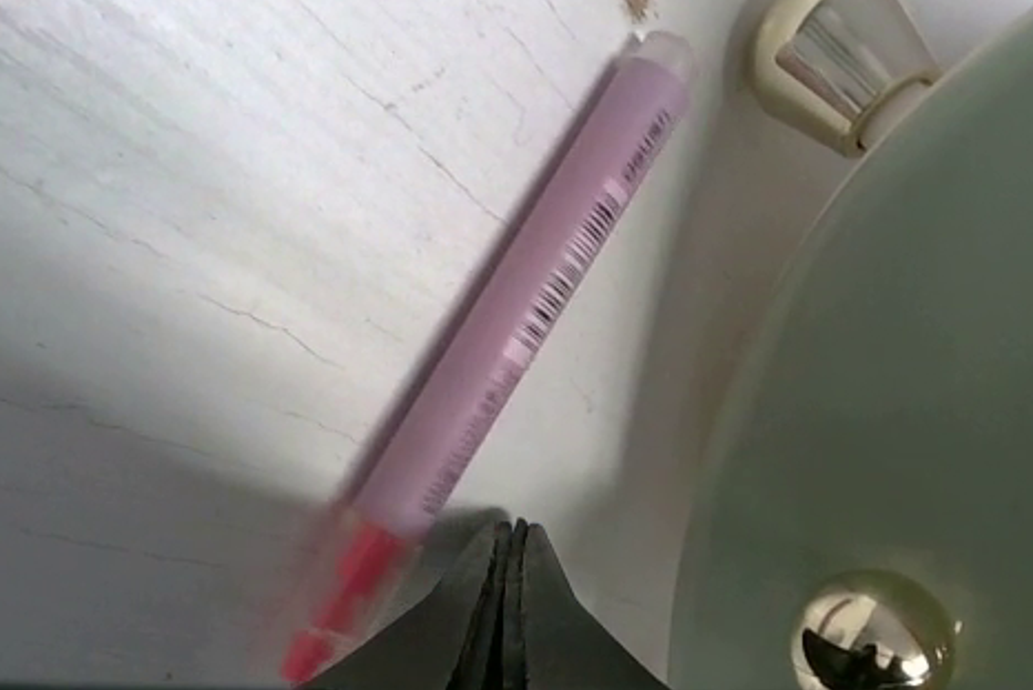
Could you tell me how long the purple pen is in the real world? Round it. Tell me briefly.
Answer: Maybe 4 inches.
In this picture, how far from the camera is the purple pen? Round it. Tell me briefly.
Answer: Looks like 5 inches.
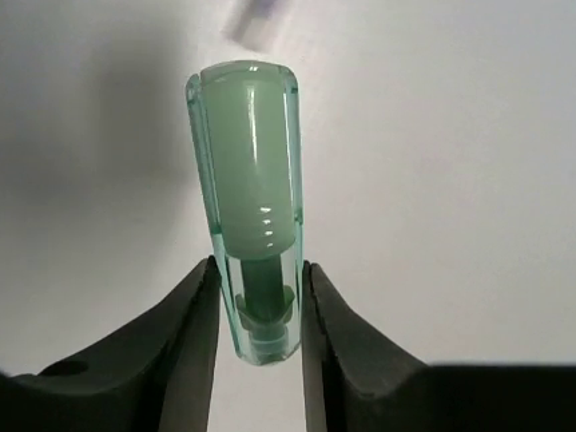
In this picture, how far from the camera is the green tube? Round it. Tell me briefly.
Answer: Looks like 5 inches.
